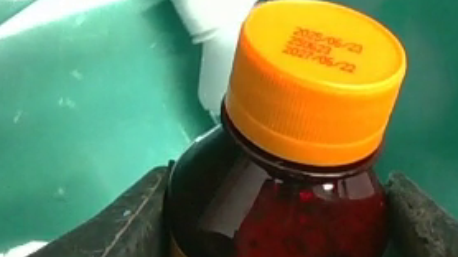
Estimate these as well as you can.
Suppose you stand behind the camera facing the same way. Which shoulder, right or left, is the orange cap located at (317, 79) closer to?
right
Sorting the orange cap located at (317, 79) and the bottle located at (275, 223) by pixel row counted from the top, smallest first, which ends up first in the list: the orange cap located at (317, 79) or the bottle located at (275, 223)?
the orange cap
